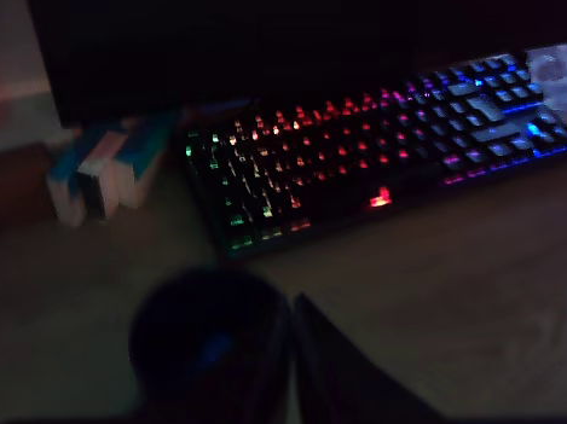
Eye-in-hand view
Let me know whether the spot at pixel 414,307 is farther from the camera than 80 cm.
no

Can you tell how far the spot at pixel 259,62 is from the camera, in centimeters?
Approximately 36.0 cm.

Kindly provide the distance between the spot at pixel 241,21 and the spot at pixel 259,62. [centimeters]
~3.4 cm

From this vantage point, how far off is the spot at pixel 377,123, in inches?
Approximately 18.4 in.

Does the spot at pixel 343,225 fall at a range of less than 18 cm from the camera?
no

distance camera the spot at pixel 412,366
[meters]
The spot at pixel 412,366 sits about 0.369 m away.

